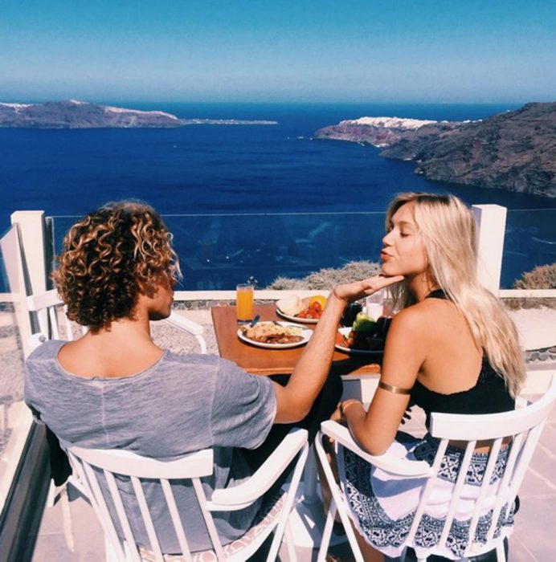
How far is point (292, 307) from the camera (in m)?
2.537
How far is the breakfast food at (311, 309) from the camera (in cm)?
256.8
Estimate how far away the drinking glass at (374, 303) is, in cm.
243.0
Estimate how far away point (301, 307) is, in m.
2.541
